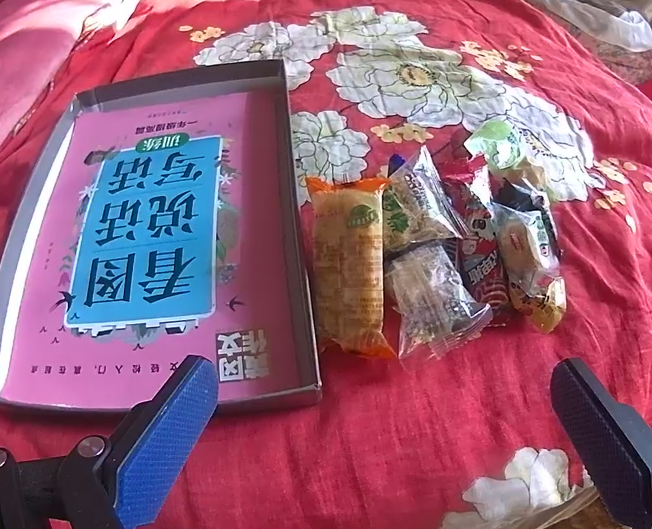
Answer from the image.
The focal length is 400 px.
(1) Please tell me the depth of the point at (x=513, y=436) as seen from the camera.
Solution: ~7.7 in
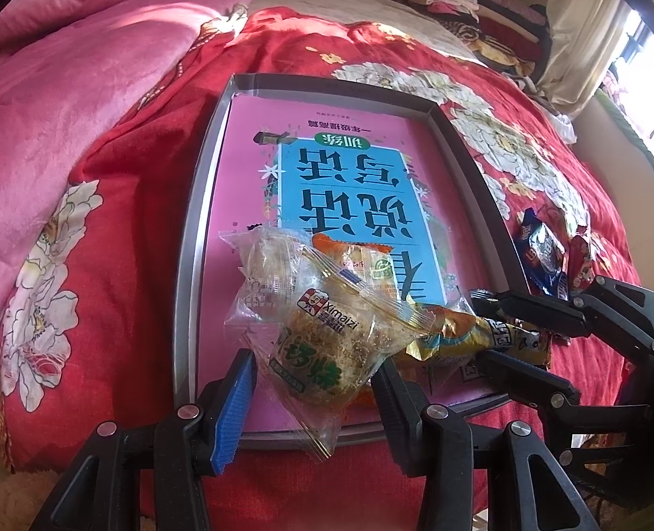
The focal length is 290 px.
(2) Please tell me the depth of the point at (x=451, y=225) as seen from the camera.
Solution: ~8.8 in
